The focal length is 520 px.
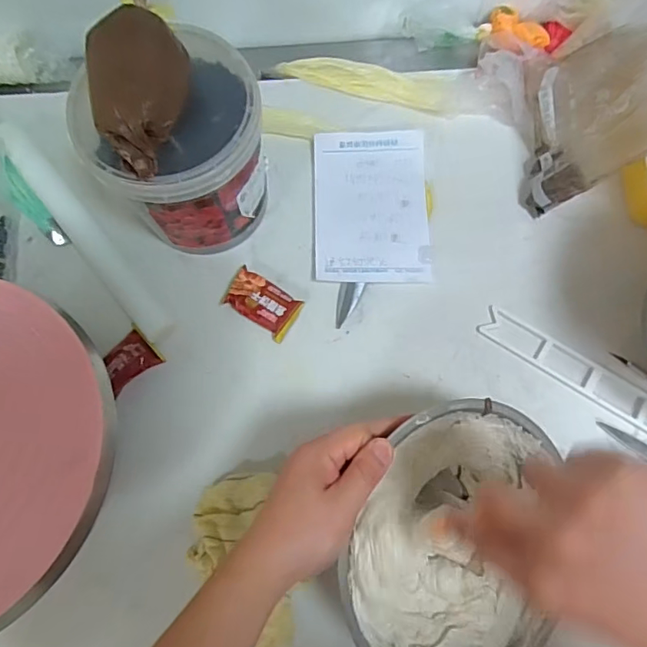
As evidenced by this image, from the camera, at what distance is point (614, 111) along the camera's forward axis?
0.503 meters

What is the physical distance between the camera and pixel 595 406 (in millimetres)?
542

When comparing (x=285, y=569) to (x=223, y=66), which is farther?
(x=223, y=66)

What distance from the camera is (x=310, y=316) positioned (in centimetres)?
58.2

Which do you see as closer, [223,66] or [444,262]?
[223,66]

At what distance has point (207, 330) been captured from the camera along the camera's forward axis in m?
0.570

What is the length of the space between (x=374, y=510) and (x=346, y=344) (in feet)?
0.734

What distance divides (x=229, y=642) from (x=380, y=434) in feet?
0.567

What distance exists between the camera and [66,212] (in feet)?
1.954

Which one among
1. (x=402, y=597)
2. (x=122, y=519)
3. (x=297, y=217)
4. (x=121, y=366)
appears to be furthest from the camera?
(x=297, y=217)

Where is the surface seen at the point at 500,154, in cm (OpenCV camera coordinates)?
(21.3, -20.3, 62.6)

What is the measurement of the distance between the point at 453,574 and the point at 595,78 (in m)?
0.510

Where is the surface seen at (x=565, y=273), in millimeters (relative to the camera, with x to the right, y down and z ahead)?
(272, -57, 587)

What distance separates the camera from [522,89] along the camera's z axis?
1.982ft

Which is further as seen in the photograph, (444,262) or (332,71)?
(332,71)

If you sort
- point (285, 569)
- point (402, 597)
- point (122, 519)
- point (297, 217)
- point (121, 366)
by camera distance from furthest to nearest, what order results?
point (297, 217), point (121, 366), point (122, 519), point (402, 597), point (285, 569)

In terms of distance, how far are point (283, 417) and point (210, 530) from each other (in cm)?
13.4

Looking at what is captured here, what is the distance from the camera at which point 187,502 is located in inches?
20.32

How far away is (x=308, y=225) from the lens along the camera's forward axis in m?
0.603

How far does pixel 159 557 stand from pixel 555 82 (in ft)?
2.106

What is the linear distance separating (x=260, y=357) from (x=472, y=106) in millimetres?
395

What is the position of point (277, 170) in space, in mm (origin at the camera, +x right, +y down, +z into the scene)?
(-54, -182, 618)

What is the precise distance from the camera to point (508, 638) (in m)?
0.436
